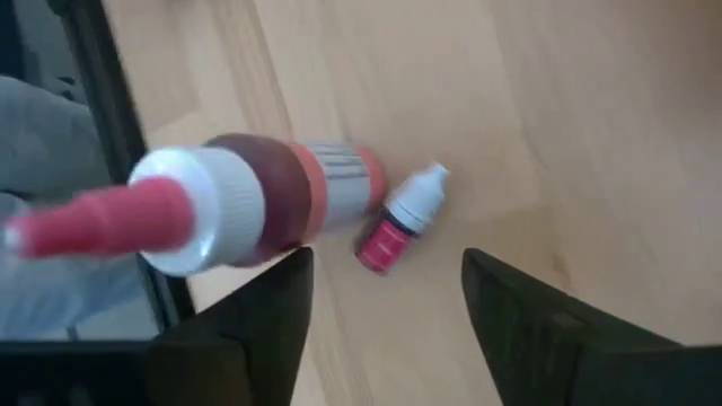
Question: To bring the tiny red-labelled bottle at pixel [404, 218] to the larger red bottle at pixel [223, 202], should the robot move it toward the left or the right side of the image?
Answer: left

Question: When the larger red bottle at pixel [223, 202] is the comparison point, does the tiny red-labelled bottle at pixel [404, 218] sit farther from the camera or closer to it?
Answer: farther

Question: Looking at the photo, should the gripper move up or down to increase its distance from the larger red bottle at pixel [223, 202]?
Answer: down

